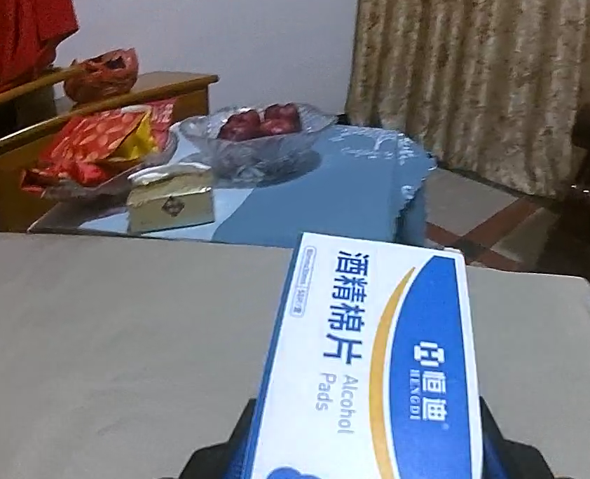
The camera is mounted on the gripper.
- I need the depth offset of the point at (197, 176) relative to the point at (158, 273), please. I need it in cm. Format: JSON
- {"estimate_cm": 9}
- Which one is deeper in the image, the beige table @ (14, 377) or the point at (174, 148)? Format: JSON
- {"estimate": "point at (174, 148)"}
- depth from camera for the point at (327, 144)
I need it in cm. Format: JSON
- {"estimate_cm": 88}
